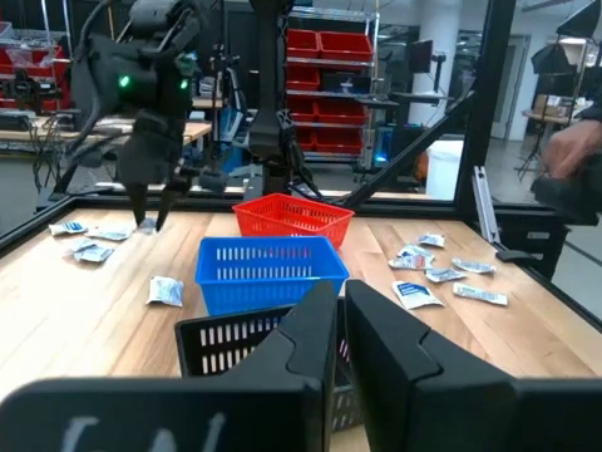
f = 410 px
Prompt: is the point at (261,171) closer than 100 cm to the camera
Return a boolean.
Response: true

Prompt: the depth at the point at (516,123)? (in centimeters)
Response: 322.2

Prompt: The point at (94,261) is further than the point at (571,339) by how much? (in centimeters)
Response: 12.8

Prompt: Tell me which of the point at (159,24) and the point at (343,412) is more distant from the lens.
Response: point at (159,24)

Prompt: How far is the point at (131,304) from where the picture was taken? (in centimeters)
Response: 45.8

